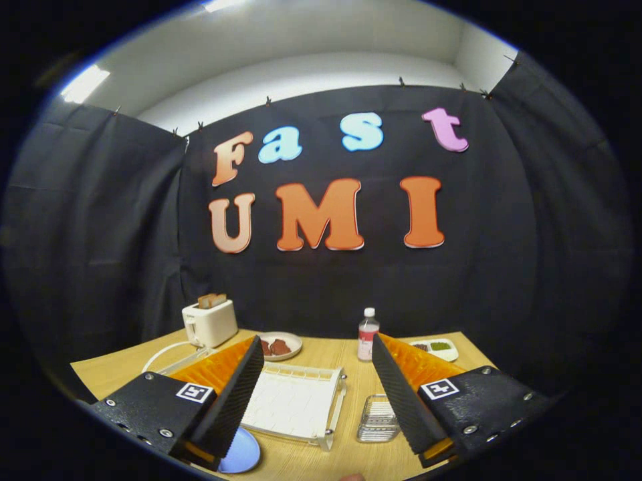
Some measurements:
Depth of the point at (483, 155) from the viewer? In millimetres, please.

667 mm

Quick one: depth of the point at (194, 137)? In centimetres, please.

110.9 cm

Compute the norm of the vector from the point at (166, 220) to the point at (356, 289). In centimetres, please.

109.5 cm

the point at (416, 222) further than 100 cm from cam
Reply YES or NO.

NO

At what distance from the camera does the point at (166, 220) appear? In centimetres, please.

102.4 cm

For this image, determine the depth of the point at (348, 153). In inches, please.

32.8 in

